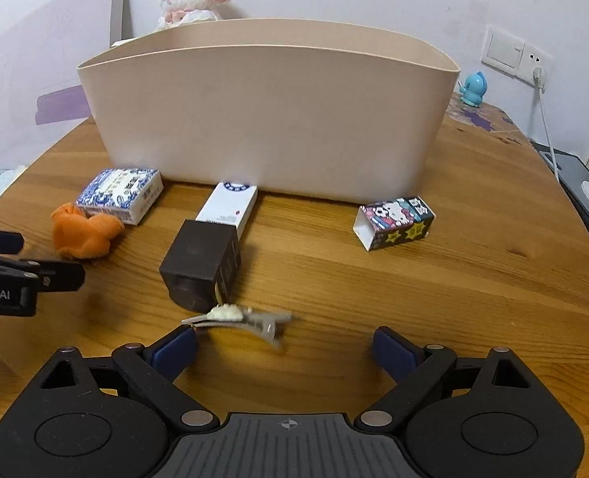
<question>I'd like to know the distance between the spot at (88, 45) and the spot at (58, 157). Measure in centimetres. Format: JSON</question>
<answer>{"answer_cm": 43.9}</answer>
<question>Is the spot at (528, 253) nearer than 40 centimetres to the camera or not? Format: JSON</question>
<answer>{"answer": true}</answer>
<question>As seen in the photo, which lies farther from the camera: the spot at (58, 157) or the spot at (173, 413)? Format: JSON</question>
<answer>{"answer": "spot at (58, 157)"}</answer>
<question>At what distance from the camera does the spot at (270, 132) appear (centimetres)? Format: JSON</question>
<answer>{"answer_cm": 18.5}</answer>
